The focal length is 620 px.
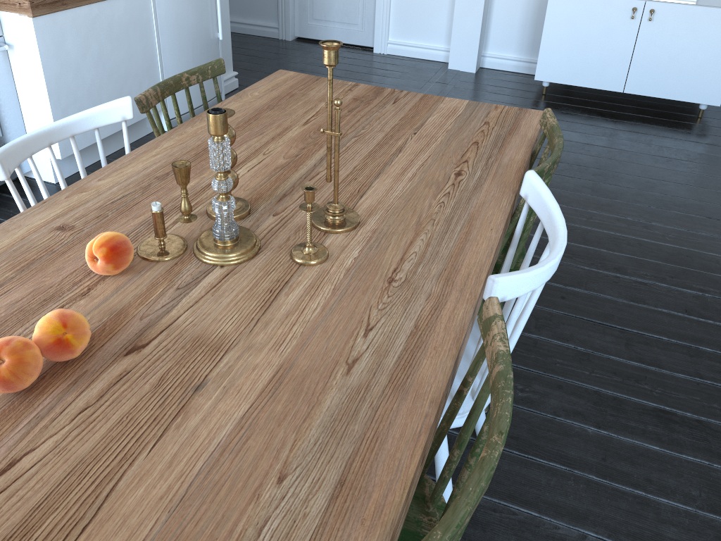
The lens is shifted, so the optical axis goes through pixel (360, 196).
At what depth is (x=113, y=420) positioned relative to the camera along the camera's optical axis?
0.90 m

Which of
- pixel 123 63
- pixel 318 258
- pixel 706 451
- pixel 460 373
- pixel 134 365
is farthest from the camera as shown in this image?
pixel 123 63

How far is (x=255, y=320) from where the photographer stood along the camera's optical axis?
1106 mm

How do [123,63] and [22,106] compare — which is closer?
[22,106]

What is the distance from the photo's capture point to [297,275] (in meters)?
1.23

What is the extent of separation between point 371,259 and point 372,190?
31cm

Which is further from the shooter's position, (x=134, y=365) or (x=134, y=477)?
(x=134, y=365)

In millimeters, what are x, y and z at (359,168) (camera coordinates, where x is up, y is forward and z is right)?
(77, 1677, -3)

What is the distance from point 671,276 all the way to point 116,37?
2.80 metres

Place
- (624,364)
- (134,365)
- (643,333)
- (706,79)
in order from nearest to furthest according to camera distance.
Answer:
(134,365), (624,364), (643,333), (706,79)

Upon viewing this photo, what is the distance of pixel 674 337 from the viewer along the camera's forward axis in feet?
7.23

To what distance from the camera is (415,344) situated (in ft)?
3.48

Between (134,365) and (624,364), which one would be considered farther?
(624,364)

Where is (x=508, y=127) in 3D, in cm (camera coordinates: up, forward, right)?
(22, 197, 47)

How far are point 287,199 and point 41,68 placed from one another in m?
1.84

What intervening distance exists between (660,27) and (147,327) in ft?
12.9

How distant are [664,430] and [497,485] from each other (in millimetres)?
569

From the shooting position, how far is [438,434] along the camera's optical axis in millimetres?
1074

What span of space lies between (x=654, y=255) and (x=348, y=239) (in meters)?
1.85

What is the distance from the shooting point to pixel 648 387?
1.98 meters

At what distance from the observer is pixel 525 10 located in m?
4.79

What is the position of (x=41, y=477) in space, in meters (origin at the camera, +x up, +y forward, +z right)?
(-0.37, 0.81, -0.42)

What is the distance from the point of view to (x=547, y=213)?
1.31 metres
